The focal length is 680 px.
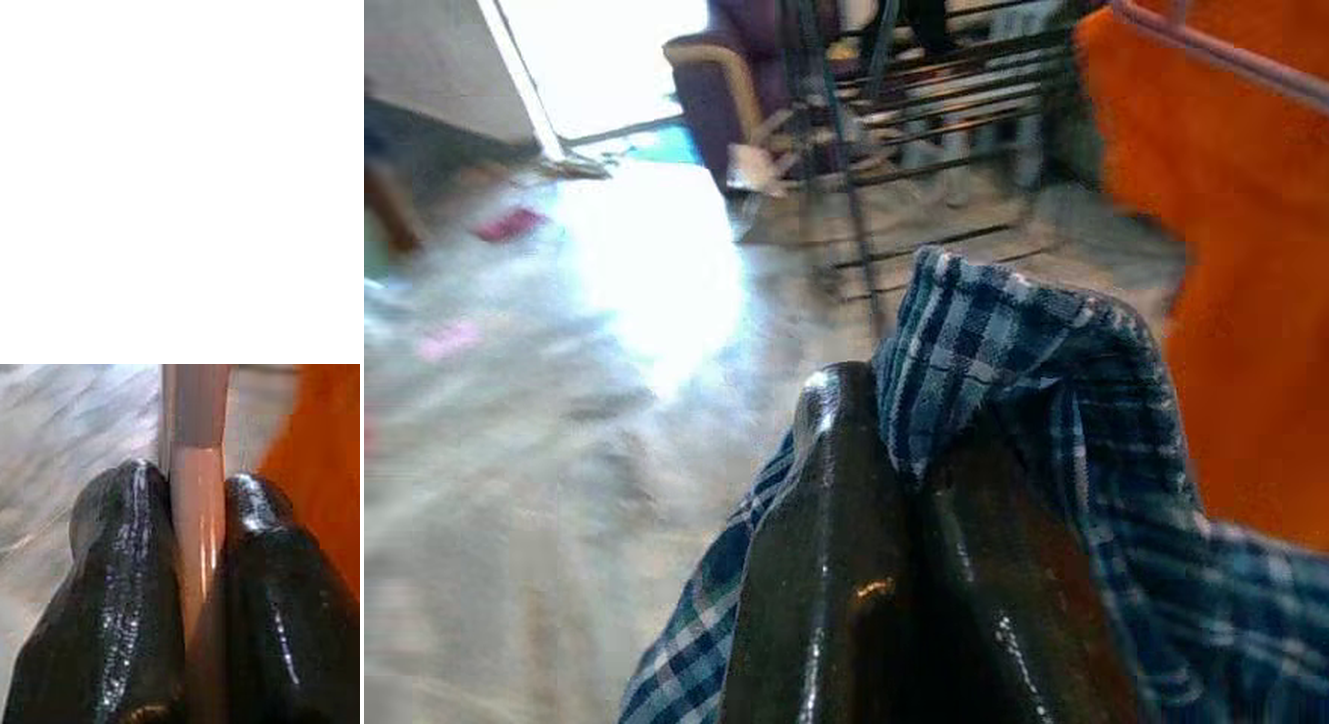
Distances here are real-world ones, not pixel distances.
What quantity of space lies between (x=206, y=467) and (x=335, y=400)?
22.4 centimetres

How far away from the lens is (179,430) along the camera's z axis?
0.275ft

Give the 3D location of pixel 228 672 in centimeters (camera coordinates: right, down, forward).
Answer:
(0.5, 1.3, 7.3)

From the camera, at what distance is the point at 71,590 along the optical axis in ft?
0.230

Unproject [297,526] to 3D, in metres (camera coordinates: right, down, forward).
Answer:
(0.014, -0.002, 0.082)

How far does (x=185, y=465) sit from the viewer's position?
3.28 inches

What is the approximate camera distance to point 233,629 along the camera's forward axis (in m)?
0.073

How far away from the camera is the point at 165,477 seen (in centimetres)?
9.0

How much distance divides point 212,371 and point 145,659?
37mm

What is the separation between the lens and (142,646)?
6.2 cm

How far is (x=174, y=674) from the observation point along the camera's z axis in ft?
0.204

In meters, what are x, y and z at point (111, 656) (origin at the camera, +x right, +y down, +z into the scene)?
(-0.006, 0.010, 0.061)

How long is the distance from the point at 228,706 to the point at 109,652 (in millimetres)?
17

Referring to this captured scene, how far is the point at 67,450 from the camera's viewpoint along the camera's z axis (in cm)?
116.9

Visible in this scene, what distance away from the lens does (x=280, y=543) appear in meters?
0.077

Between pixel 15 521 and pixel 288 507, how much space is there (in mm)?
1005
